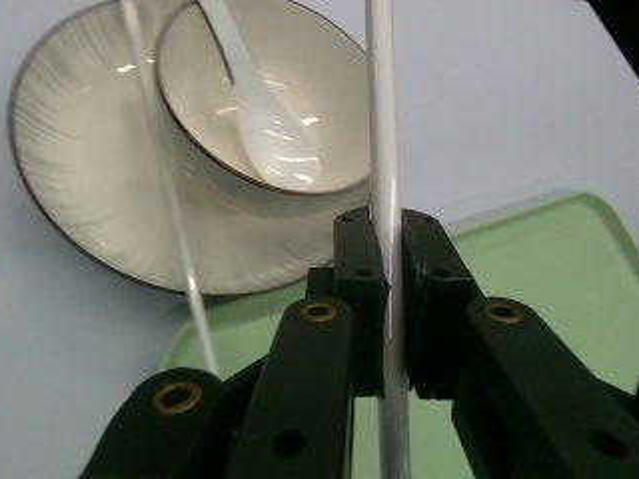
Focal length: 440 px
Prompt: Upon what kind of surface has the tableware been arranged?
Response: The items rest on a plain, pale surface.

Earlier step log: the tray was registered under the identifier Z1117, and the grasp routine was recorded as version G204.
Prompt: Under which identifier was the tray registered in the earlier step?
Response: Z1117

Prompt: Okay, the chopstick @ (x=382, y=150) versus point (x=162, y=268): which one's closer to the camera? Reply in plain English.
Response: It's the chopstick @ (x=382, y=150).

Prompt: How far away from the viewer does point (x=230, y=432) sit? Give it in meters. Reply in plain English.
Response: The depth is 0.063 m.

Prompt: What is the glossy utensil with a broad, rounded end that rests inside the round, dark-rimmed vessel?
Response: A white spoon.

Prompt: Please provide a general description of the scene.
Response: A dark gripper holds a slender white stick upright between its jaws. Beyond it are a cream plate with a dark rim, a matching bowl containing a white spoon, and a light green tray. A second thin white stick lies across the plate.

